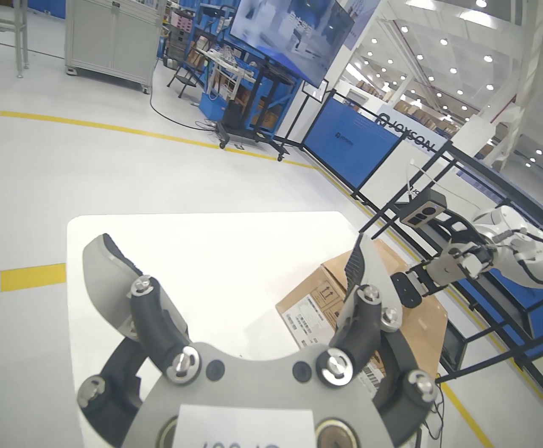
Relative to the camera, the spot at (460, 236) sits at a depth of 33 centimetres.
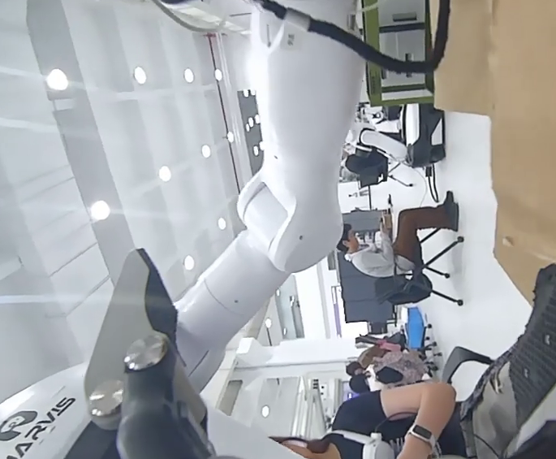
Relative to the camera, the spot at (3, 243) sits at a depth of 401 centimetres.
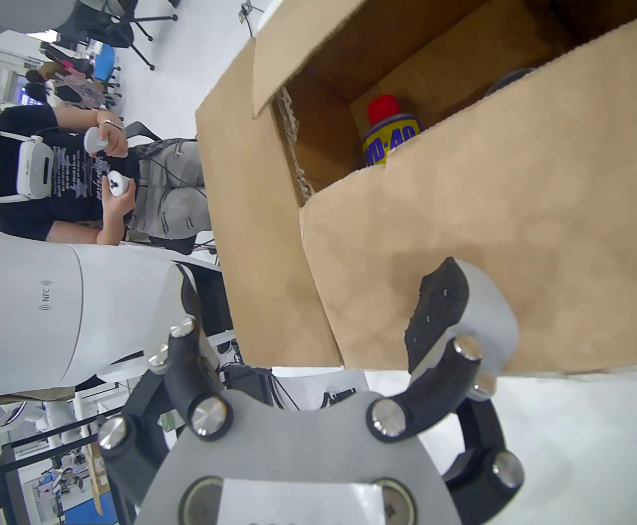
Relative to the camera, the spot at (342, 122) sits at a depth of 28 centimetres.
